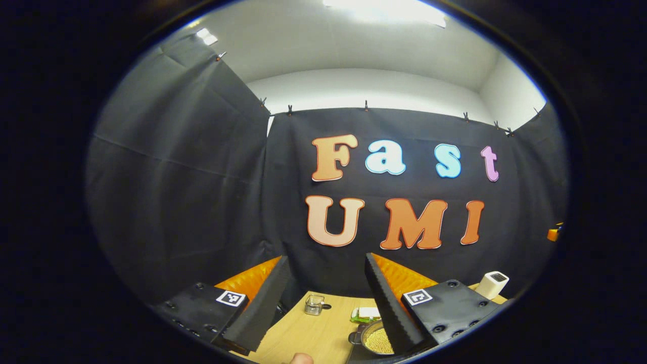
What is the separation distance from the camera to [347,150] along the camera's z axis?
0.91 meters

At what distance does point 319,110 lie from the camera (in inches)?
41.51

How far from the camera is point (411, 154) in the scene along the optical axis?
2.642 feet

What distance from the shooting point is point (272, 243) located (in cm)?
84.1

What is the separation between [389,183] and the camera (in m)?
0.80

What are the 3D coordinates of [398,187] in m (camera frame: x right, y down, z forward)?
(0.388, 0.021, 0.777)

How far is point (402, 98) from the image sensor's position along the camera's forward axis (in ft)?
3.54

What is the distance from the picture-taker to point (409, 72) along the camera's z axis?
1.27m

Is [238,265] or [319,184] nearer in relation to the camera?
[238,265]

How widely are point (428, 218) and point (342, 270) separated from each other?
548 millimetres

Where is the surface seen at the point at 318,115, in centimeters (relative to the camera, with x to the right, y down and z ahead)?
(-4.1, -55.0, 104.6)

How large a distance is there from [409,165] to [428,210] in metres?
0.30

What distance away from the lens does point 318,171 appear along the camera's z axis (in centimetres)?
91.9

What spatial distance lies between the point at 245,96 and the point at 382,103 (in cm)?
92.0

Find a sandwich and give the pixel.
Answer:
(366, 314)

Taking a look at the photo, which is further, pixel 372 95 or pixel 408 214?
pixel 372 95

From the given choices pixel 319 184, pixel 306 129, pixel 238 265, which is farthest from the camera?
pixel 306 129

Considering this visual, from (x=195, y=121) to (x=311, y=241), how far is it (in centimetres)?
86.3
